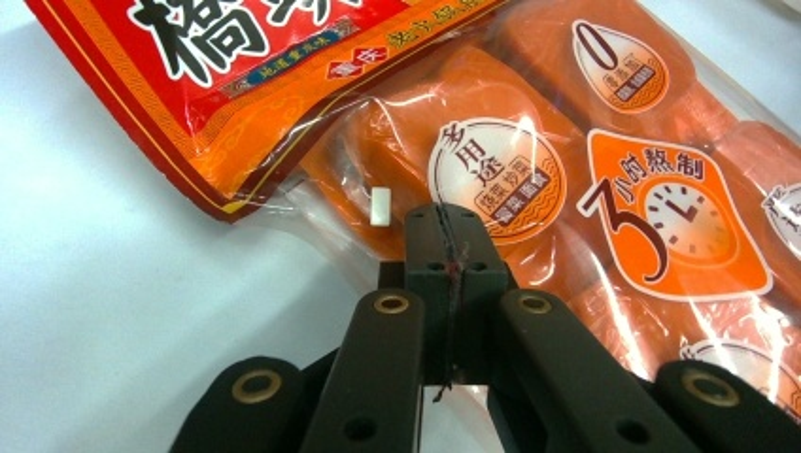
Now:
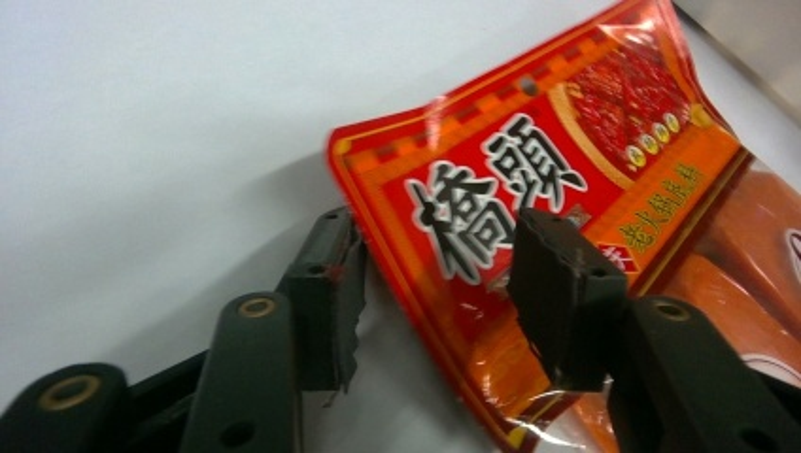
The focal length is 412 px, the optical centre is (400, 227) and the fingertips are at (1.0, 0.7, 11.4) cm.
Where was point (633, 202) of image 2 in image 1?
[415, 14]
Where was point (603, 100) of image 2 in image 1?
out of view
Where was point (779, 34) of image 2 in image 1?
out of view
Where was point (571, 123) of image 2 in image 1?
out of view
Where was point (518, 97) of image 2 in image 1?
out of view
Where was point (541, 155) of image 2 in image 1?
out of view
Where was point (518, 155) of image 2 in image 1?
out of view
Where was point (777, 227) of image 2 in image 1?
[565, 18]
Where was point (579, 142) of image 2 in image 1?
out of view
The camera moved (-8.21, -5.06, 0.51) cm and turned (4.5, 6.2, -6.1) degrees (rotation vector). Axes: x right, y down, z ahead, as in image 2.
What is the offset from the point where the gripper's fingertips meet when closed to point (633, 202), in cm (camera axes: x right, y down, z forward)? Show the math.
Same point in image 1: (415, 14)
Lens distortion: small
Without the rotation = (415, 14) rotated by (-4.5, -6.2, 6.1) degrees = (391, 54)
Parallax in x = 391 - 633 = -242 px
Pixels from centre = 391 - 400 = -9 px
Depth = (focal length · move right - pixels from centre · move ahead) / parallax = (412 · (-8.21) - (-9) · 0.51) / (-242) = (-3382.52 - (-4.59)) / (-242) = -3377.93 / (-242) = 14.0 cm
Right of the camera = (x - centre x) · depth / focal length = (633 - 400) · 14.0 / 412 = 7.9 cm
Down from the camera = (y - centre y) · depth / focal length = (202 - 227) · 14.0 / 412 = -0.8 cm
From the fingertips = (right, down, depth) - fingertips = (7.9, -0.8, 14.0) - (1.0, 0.7, 11.4) = (6.9, -1.5, 2.6) cm
Is that point where the fingertips would close? no
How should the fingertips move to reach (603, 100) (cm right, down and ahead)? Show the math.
Same point in image 1: out of view, so can't triangulate
Depth ≈ 15.3 cm
Right of the camera = (x - centre x) · depth / focal length = (603 - 400) · 15.3 / 412 = 7.5 cm
Down from the camera = (y - centre y) · depth / focal length = (100 - 227) · 15.3 / 412 = -4.7 cm
From the fingertips = (right, down, depth) - fingertips = (7.5, -4.7, 15.3) - (1.0, 0.7, 11.4) = (6.5, -5.4, 3.9) cm
Is that point where the fingertips would close? no
